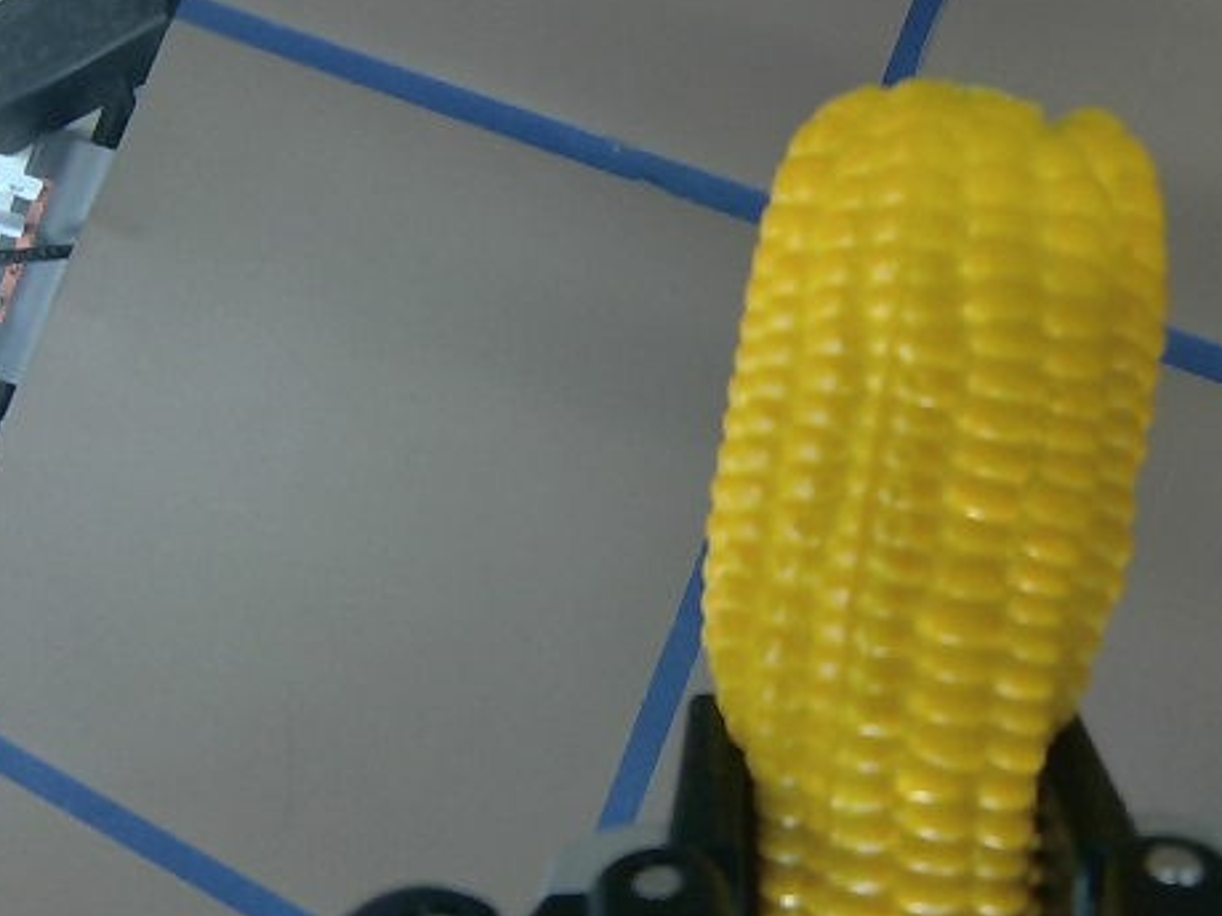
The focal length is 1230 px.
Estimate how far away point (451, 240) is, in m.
0.376
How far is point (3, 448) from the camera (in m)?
0.400
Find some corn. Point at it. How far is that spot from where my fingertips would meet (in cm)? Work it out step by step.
Where the fingertips would meet: at (874, 768), depth ≈ 16.0 cm
Corn: at (946, 376), depth ≈ 13.2 cm
Ahead = object depth - fingertip depth = 13.2 - 16.0 = -2.8 cm
Right of the fingertips ≈ 0.6 cm
Down from the fingertips ≈ -5.2 cm
Distance = √(ahead² + right² + down²) = √((-2.8)² + 0.6² + (-5.2)²) = 5.9 cm
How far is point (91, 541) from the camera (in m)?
0.388
